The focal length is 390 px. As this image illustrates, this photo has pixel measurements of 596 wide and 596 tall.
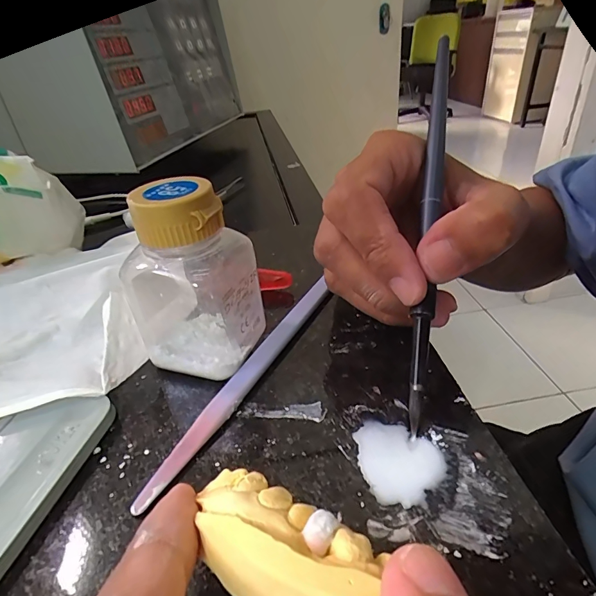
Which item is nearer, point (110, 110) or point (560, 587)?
point (560, 587)

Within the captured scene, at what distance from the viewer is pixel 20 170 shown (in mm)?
254

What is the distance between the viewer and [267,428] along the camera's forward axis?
13.7cm

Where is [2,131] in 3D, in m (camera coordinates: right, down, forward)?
(-0.341, -0.193, 0.457)

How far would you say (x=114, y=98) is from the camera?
0.407m

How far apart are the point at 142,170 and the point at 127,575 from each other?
16.26 inches

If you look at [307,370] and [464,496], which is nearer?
[464,496]

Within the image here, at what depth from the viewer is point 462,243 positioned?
0.439ft

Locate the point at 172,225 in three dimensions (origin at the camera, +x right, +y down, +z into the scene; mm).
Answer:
(-40, -23, 127)

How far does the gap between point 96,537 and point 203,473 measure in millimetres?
32

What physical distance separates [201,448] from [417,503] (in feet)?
0.226

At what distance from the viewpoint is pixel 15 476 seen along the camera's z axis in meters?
0.122

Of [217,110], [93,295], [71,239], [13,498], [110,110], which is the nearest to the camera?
[13,498]

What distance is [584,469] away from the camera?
0.917 ft

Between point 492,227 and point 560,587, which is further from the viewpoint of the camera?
point 492,227

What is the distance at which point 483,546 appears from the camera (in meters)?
0.101

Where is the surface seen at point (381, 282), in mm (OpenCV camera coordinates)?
(30, -6, 145)

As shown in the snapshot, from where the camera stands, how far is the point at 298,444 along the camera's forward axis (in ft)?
0.431

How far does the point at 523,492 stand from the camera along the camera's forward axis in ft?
0.366

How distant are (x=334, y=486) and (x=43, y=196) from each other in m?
0.248

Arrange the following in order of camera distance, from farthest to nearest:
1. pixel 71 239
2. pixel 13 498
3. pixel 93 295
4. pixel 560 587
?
pixel 71 239, pixel 93 295, pixel 13 498, pixel 560 587

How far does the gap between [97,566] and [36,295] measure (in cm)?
14.8

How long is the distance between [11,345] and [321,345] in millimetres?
136
